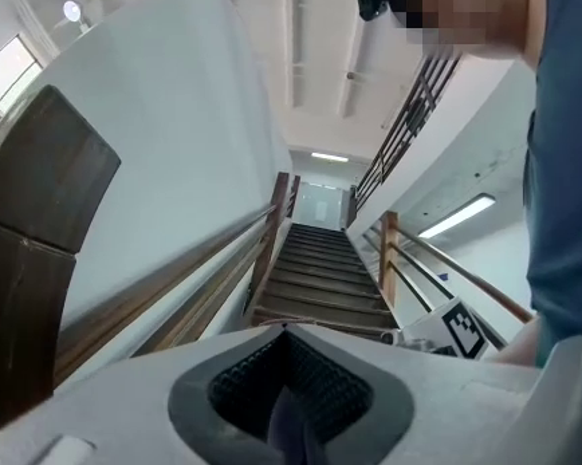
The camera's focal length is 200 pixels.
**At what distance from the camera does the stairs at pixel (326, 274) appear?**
8 feet

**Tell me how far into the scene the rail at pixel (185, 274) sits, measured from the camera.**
2 feet

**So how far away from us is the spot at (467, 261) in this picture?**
8 feet

